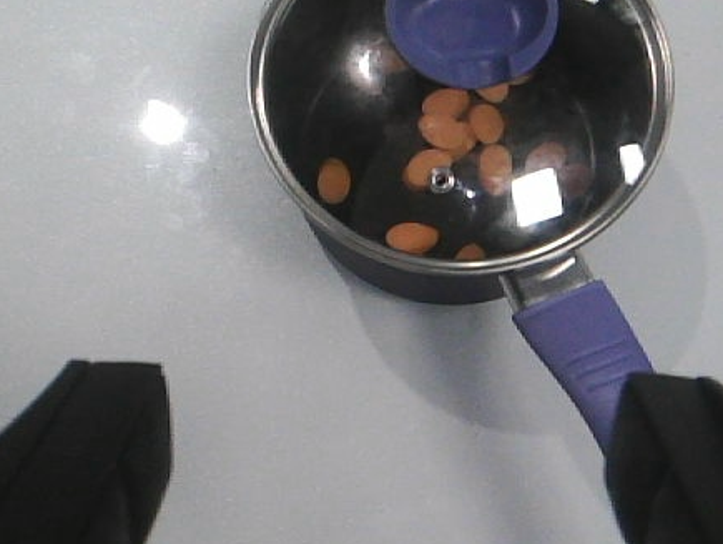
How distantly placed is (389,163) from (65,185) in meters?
0.174

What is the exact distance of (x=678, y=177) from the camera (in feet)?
1.328

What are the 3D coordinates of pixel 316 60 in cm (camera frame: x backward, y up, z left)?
(-35.8, 9.3, 2.0)

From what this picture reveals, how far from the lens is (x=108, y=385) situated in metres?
0.101

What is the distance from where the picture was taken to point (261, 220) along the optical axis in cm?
41.1

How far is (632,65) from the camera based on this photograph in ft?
1.088

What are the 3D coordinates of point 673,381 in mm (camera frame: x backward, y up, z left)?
(-104, -14, -40)

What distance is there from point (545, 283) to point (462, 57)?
95 millimetres

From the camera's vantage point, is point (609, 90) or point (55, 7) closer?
point (609, 90)

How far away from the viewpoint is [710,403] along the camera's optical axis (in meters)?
0.099

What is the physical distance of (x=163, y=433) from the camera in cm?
10.5

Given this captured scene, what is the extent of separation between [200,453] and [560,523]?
6.56 inches

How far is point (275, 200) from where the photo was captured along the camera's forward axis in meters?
0.413

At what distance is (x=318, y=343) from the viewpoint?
39.4cm

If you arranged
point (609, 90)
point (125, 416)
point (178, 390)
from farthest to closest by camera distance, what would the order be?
1. point (178, 390)
2. point (609, 90)
3. point (125, 416)

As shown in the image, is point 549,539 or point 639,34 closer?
point 639,34

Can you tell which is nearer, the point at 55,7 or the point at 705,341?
the point at 705,341

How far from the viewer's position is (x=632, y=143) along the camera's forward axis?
0.323 meters

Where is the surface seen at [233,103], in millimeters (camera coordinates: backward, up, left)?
(-427, 88, 67)

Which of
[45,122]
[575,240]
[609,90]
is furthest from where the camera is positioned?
[45,122]

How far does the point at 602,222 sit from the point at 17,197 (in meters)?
0.289

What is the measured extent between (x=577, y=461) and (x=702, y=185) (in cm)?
15.1

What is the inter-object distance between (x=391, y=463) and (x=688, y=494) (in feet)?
0.990
